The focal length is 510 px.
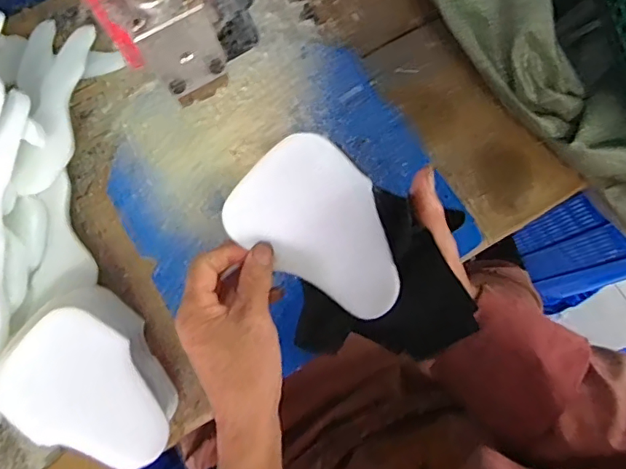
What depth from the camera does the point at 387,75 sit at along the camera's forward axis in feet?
1.81

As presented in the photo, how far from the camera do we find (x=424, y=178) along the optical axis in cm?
33.8

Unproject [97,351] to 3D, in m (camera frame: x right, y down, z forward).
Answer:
(-0.177, 0.096, 0.423)

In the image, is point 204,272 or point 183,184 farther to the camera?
point 183,184

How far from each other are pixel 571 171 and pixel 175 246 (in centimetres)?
40.5

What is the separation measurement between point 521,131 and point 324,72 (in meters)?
0.22

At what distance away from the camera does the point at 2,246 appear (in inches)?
18.02

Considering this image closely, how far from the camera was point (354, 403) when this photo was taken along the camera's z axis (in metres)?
0.55

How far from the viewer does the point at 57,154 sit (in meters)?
0.48

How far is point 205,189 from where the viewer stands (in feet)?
1.72

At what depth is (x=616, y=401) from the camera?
377mm

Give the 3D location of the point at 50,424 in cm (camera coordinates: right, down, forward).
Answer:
(-21.3, 15.3, 42.0)

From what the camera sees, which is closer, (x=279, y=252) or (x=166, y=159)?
(x=279, y=252)

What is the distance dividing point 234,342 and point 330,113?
0.29 metres

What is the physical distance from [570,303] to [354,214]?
980 mm

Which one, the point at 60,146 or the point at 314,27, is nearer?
the point at 60,146

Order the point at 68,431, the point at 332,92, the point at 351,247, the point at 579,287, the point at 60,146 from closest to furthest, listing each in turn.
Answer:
the point at 351,247 → the point at 68,431 → the point at 60,146 → the point at 332,92 → the point at 579,287

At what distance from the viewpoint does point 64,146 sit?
19.15 inches

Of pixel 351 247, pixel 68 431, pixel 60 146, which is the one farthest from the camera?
pixel 60 146

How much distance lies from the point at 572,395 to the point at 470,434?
10.1cm

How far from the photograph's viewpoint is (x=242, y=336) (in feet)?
1.14

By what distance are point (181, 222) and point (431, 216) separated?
27.3 cm

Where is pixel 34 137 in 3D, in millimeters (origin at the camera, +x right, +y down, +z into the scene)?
(-247, -86, 446)
